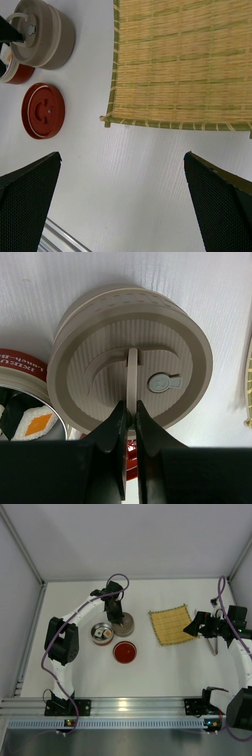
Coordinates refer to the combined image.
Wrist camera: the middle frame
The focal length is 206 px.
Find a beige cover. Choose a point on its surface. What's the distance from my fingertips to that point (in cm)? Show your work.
Where the fingertips would meet: pixel (130, 404), depth ≈ 14.9 cm
Beige cover: pixel (179, 352), depth ≈ 13.7 cm
Ahead = object depth − fingertip depth = 13.7 − 14.9 = -1.2 cm
Right of the fingertips ≈ 3.2 cm
Down from the fingertips ≈ -3.7 cm
Total distance = √(ahead² + right² + down²) = √((-1.2)² + 3.2² + (-3.7)²) = 5.0 cm
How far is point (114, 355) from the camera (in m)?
0.13
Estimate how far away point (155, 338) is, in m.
0.13
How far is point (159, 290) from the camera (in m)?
0.18
